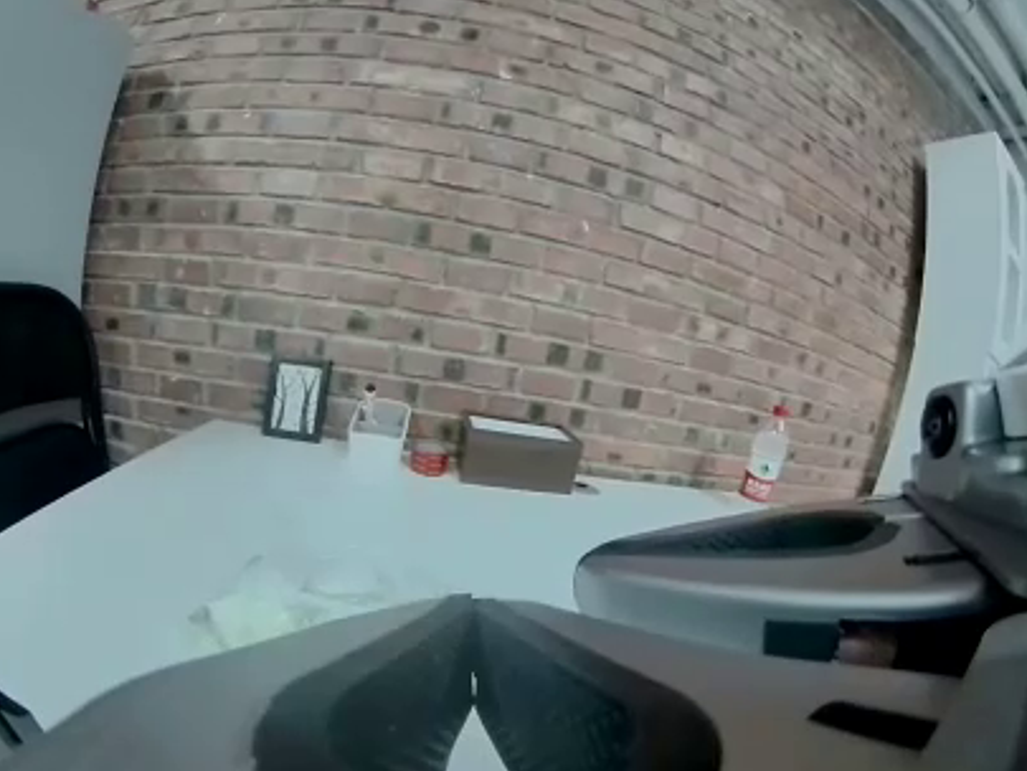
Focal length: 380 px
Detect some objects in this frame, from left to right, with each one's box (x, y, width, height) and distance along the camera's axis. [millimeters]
- clear plastic bag: [190, 548, 256, 106]; 224 mm
- black picture frame: [261, 358, 71, 86]; 659 mm
- white container: [347, 398, 64, 81]; 594 mm
- red can: [408, 441, 41, 36]; 623 mm
- brown tissue box: [459, 416, 122, 79]; 618 mm
- clear plastic bottle: [740, 403, 49, 99]; 628 mm

